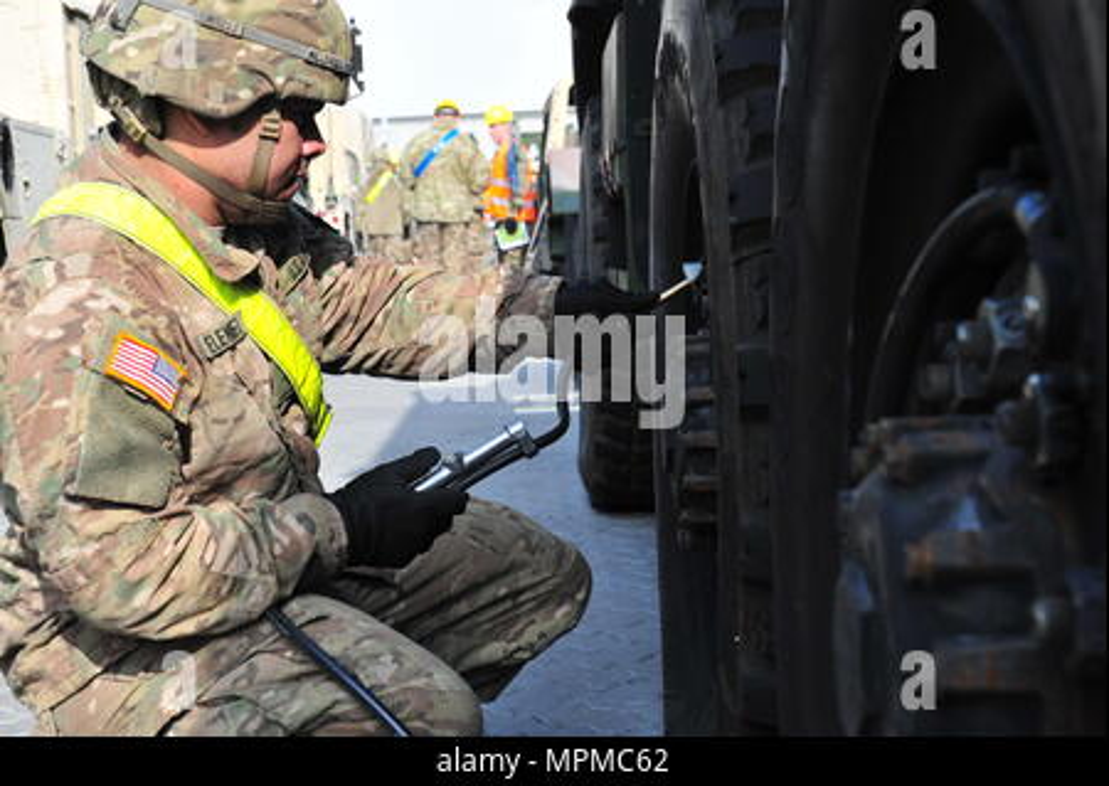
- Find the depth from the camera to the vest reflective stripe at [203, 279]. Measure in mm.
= 2254
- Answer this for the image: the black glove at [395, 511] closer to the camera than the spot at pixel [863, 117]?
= No.
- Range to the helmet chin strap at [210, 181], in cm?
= 226.3
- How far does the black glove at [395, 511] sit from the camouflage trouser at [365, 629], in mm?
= 128
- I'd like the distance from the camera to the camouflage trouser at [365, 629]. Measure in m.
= 2.228
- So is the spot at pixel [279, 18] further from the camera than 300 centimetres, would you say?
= No.
